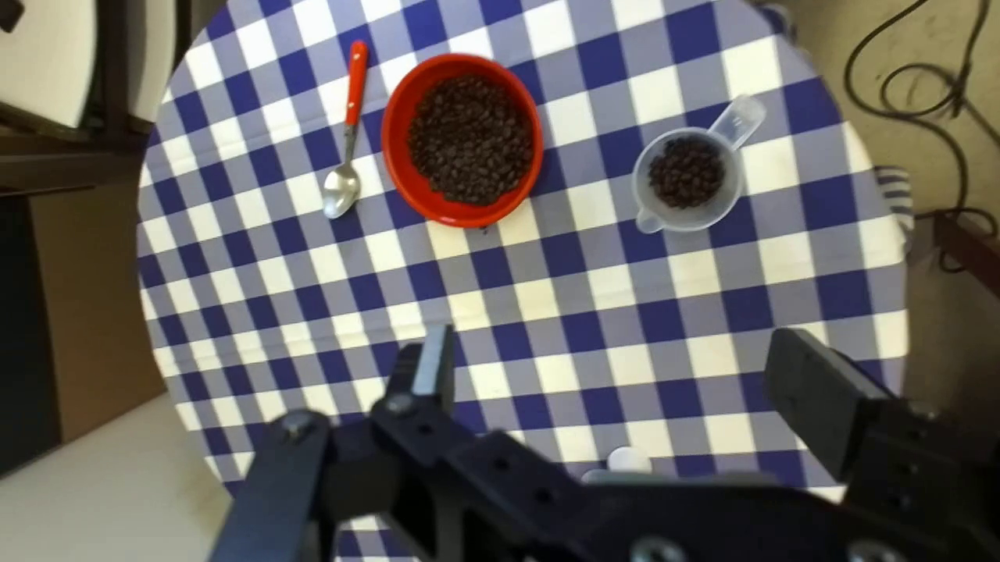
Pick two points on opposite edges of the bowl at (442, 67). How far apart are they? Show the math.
True size ≈ 15.7 cm
Edges: (462, 55), (462, 226)
Size in the image = 226 − 55 = 171 px
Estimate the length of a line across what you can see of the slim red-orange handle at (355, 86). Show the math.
True size ≈ 8.6 cm
Edges: (351, 124), (360, 41)
Size in the image = √((360 − 351)² + (124 − 41)²) = 83 px
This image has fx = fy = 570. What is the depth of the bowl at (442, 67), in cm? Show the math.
Distance = focal length × true size ÷ size in the image = 570 × 15.7 ÷ 171 = 52.3 cm
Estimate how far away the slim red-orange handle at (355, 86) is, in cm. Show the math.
Distance = focal length × true size ÷ size in the image = 570 × 8.6 ÷ 83 = 59.1 cm
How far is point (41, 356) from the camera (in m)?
1.174
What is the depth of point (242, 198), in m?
0.704
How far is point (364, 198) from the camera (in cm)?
65.0
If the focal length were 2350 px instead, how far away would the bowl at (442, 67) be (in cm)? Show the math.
Distance = focal length × true size ÷ size in the image = 2350 × 15.7 ÷ 171 = 215.8 cm
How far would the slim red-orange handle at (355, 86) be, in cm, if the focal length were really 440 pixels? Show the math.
Distance = focal length × true size ÷ size in the image = 440 × 8.6 ÷ 83 = 45.6 cm
